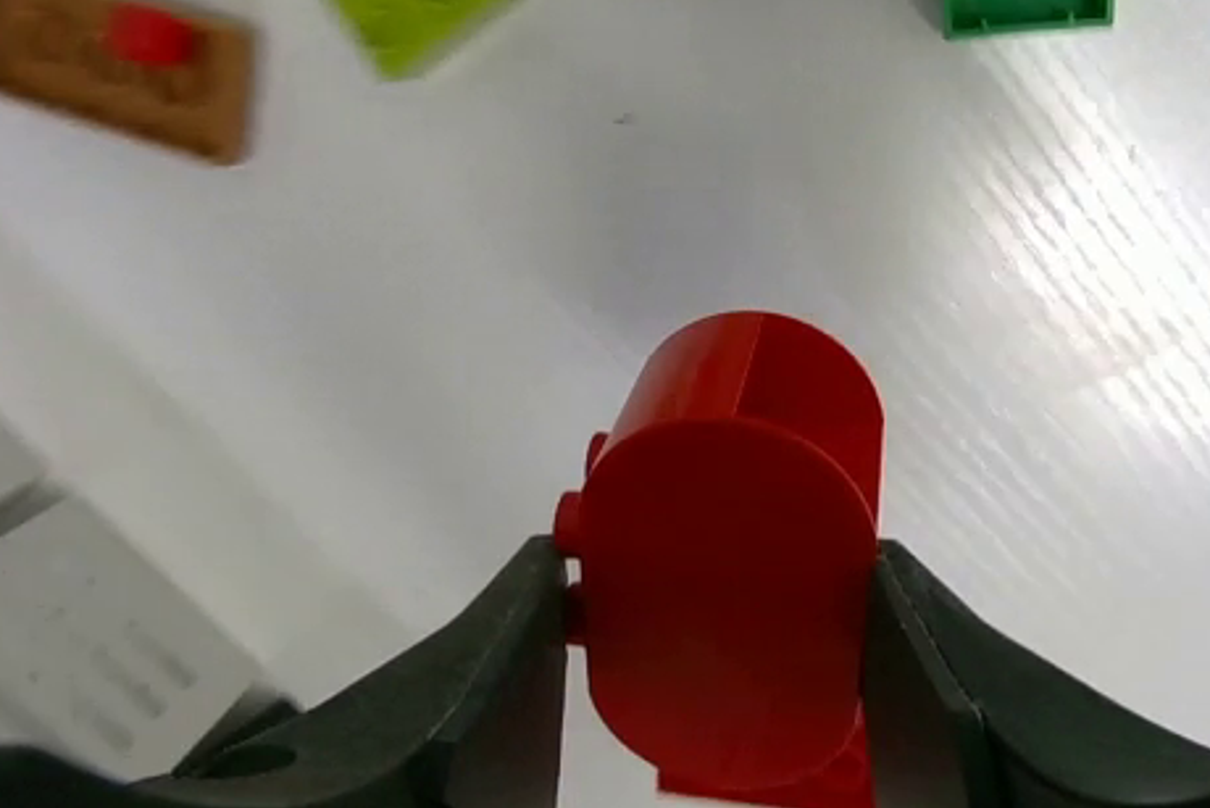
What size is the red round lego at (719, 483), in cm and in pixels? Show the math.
Actual size ≈ 6.8 cm
Endpoints: (699, 782), (731, 314)
Size in the image = √((731 − 699)² + (782 − 314)²) = 469 px
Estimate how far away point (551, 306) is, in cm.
25.4
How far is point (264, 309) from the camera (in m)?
0.265
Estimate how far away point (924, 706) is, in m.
0.099
